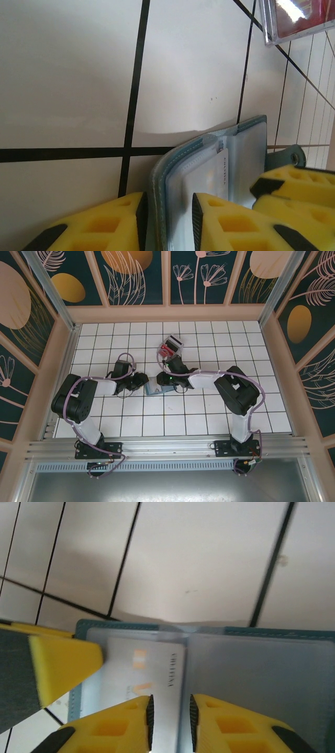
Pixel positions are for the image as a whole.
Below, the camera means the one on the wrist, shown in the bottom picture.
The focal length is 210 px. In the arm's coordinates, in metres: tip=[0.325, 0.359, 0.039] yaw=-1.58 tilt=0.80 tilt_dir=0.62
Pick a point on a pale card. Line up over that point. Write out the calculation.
Pale card: pixel (143, 670)
Spot straight below the gripper: (189, 699)
Error right in the picture ~ -0.027 m
Error up in the picture ~ 0.015 m
Picture right, in the arm's axes = (cos(yaw), sin(yaw)) = (cos(-1.58), sin(-1.58)) = (-0.009, -1.000)
Picture up, in the arm's axes = (-sin(yaw), cos(yaw)) = (1.000, -0.009)
Move = error right * picture right + error up * picture up = -0.027 * (-0.009, -1.000) + 0.015 * (1.000, -0.009) = (0.015, 0.027) m
Target = tip + move = (0.325, 0.359) + (0.015, 0.027) = (0.340, 0.386) m
Distance to move = sqrt(0.015**2 + 0.027**2) = 0.031 m
Lined up before moving (within 0.02 m)? 0.031 >= 0.02, so no
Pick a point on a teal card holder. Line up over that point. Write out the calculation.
Teal card holder: pixel (261, 674)
Spot straight below the gripper: (189, 699)
Error right in the picture ~ 0.035 m
Error up in the picture ~ 0.013 m
Picture right, in the arm's axes = (cos(yaw), sin(yaw)) = (cos(-1.58), sin(-1.58)) = (-0.009, -1.000)
Picture up, in the arm's axes = (-sin(yaw), cos(yaw)) = (1.000, -0.009)
Move = error right * picture right + error up * picture up = 0.035 * (-0.009, -1.000) + 0.013 * (1.000, -0.009) = (0.013, -0.035) m
Target = tip + move = (0.325, 0.359) + (0.013, -0.035) = (0.338, 0.324) m
Distance to move = sqrt(0.013**2 + (-0.035)**2) = 0.037 m
Lined up before moving (within 0.02 m)? 0.037 >= 0.02, so no
